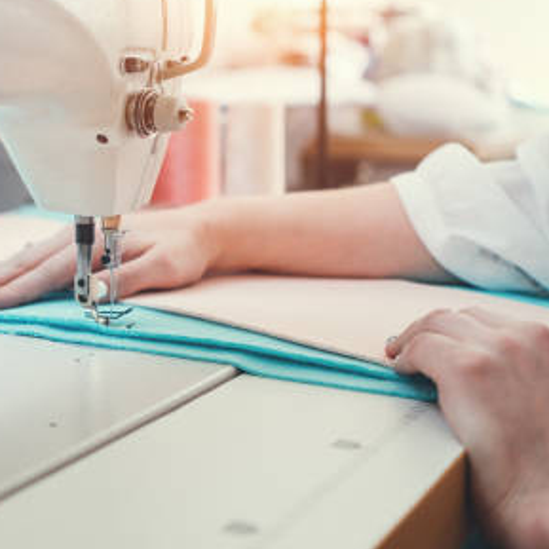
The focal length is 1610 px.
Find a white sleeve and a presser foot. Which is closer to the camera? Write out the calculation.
White sleeve: at (510, 211), depth ≈ 118.4 cm
Presser foot: at (109, 263), depth ≈ 107.4 cm
Depths: 107.4 < 118.4
Closer to the camera: presser foot
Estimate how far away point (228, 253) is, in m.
1.207
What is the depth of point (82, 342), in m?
1.058
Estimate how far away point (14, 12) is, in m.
0.948
